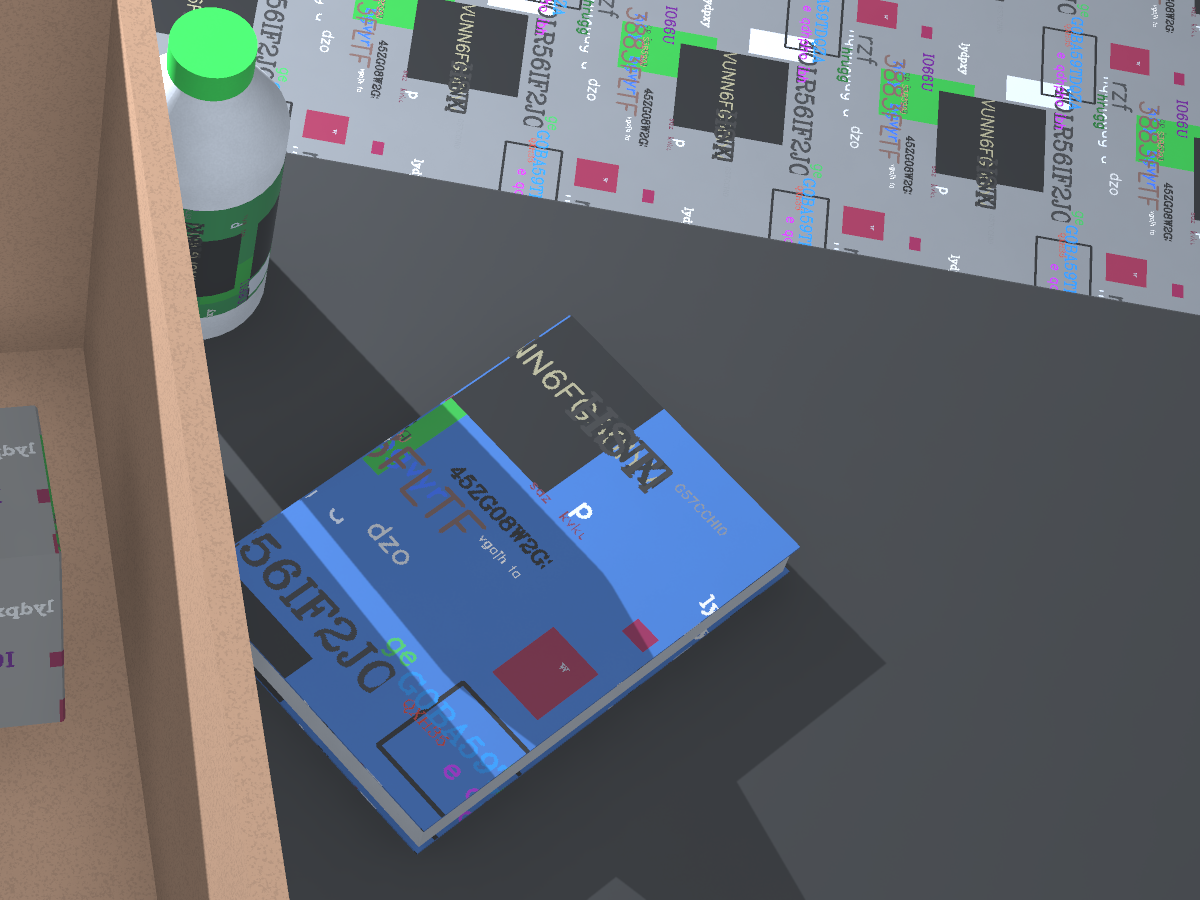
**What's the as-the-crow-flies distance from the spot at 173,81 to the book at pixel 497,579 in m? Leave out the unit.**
0.21

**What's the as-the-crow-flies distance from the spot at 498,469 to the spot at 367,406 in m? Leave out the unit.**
0.06

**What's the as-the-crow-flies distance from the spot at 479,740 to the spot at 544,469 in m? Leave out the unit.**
0.11

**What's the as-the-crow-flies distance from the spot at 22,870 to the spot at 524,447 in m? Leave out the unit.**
0.24

